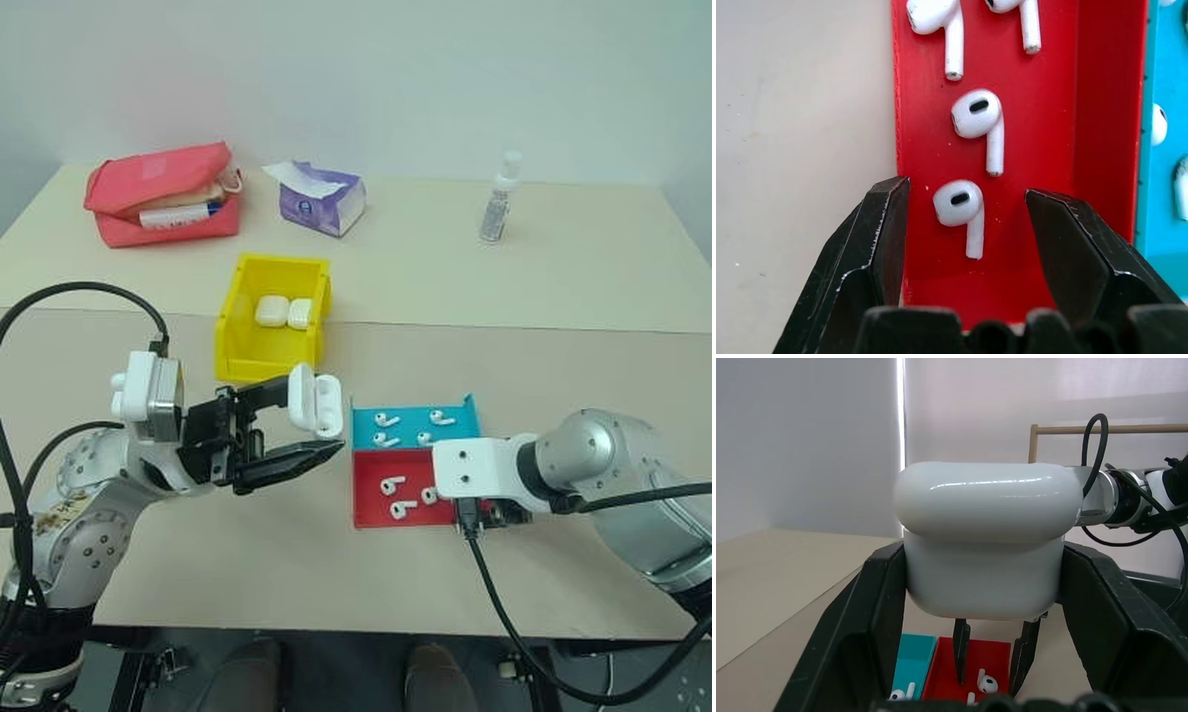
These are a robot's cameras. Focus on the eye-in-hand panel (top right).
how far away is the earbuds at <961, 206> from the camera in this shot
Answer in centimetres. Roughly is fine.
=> 10 centimetres
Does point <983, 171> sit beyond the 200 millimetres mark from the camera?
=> no
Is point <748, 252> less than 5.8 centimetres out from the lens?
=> no
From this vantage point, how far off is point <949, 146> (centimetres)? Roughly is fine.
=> 11 centimetres
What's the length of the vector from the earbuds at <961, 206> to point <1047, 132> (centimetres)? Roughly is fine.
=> 4 centimetres
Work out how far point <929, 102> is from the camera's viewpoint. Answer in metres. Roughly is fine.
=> 0.10 metres
